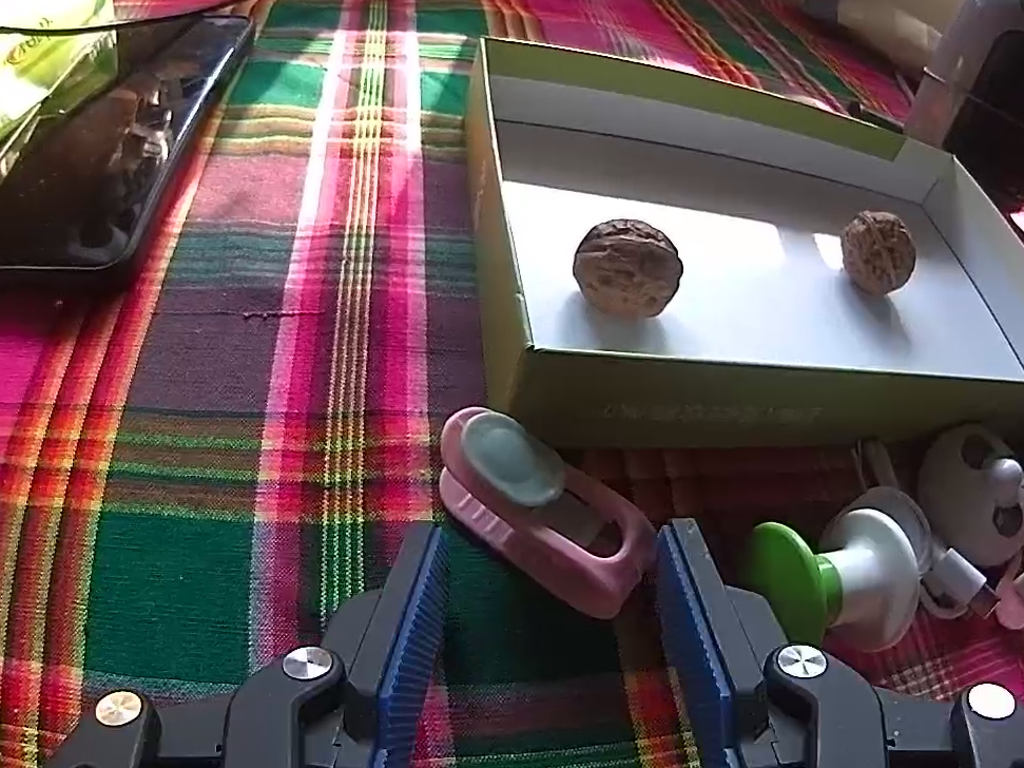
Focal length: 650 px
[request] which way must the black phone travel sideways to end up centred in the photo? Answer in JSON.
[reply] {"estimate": "right"}
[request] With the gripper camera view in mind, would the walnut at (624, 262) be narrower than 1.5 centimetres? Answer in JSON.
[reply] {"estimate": false}
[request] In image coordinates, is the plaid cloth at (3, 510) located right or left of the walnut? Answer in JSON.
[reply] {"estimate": "left"}
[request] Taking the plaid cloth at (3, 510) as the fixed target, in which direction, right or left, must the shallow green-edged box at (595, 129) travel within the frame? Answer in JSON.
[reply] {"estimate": "left"}
